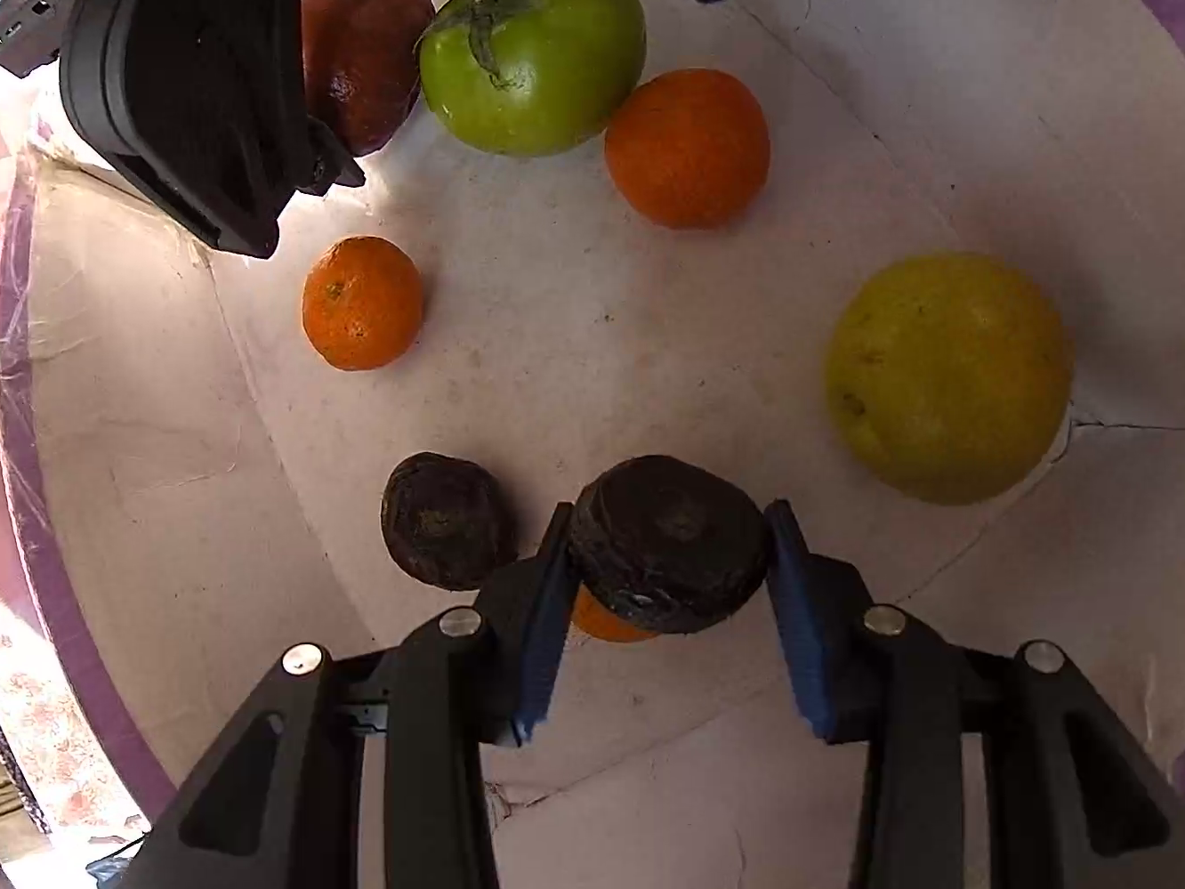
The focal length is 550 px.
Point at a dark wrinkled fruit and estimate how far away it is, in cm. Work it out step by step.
Location: (665, 539)
Opposite edges: (577, 501), (754, 590)
Span in the image = sqrt((754 - 577)^2 + (590 - 501)^2) = 198 px
Physical span: about 3.7 cm
Distance from the camera = focal length * physical span / span in the image = 550 * 3.7 / 198 = 10.3 cm
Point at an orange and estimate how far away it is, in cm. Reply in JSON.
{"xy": [689, 141], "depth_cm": 11.9}
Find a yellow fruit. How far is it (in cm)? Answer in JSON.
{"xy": [951, 355], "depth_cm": 9.1}
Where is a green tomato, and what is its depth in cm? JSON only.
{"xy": [531, 58], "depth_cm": 10.8}
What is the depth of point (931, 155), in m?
0.135
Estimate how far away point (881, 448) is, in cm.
10.7
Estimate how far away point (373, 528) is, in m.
0.156
